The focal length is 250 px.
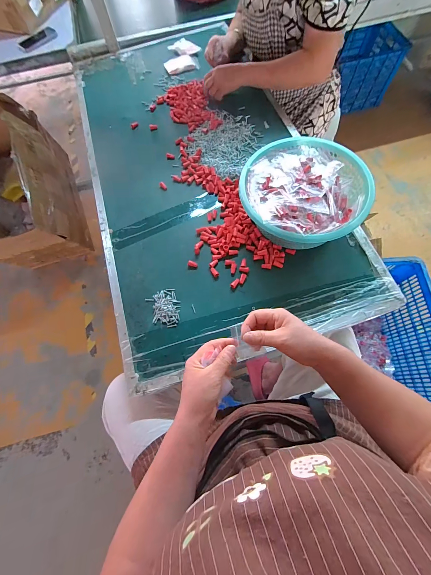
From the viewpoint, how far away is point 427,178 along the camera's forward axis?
150.6 centimetres

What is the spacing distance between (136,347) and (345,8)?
932 mm

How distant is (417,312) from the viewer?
3.376 ft

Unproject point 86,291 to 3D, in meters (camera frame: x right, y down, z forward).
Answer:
(-0.720, 0.023, 1.413)

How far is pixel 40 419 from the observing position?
46.29 inches

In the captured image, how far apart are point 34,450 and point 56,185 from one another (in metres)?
1.21

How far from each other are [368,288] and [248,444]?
40.8 cm

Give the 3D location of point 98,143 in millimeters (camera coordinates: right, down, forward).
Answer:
(-357, -438, 771)

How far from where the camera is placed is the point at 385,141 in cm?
183.5

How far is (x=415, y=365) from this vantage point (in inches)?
41.40

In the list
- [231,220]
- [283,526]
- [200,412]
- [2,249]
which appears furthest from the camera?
[2,249]

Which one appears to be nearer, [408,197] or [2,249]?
[2,249]

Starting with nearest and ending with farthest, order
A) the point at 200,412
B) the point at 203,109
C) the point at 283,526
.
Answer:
the point at 283,526 < the point at 200,412 < the point at 203,109

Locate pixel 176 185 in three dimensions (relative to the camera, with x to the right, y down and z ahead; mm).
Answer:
(-108, -281, 694)

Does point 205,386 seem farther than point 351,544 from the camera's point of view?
Yes

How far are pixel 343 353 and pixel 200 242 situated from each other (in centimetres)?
38.9

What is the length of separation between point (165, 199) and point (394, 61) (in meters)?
1.91

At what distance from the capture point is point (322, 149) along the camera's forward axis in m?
0.58

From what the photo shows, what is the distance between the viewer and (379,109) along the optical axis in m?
1.77

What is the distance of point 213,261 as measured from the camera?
1.920 feet

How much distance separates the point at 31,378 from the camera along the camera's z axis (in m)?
1.24

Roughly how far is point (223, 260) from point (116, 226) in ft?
0.99

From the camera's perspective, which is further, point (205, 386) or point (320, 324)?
point (320, 324)
